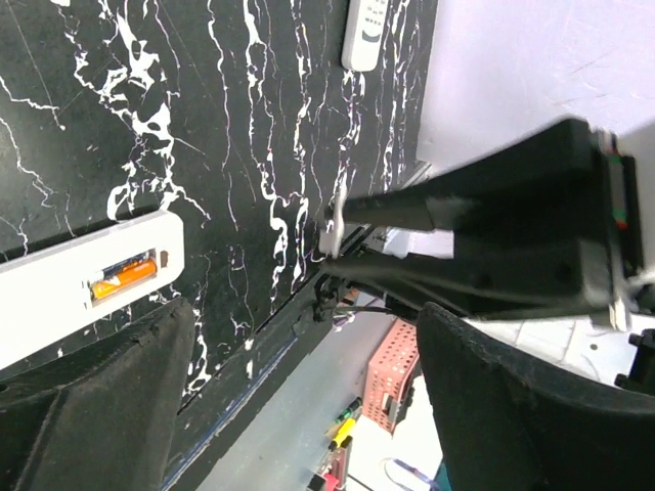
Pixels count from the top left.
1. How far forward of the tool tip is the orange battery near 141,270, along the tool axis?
~3.0 inches
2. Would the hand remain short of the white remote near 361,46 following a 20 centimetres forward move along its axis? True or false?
true
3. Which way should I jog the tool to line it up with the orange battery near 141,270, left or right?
left
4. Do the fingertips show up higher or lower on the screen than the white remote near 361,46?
lower
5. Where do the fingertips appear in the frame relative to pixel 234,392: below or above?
above
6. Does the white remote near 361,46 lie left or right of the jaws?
right
